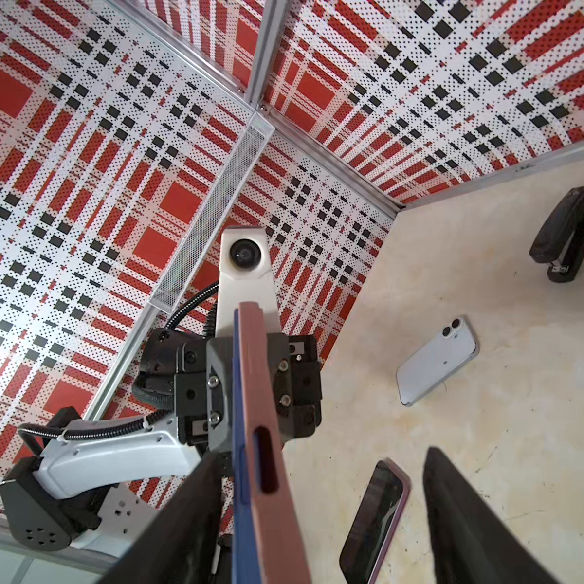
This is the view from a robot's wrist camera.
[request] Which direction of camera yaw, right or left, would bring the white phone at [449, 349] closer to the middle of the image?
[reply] Right.
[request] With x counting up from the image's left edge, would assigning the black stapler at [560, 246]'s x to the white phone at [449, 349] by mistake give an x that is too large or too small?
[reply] Too large.
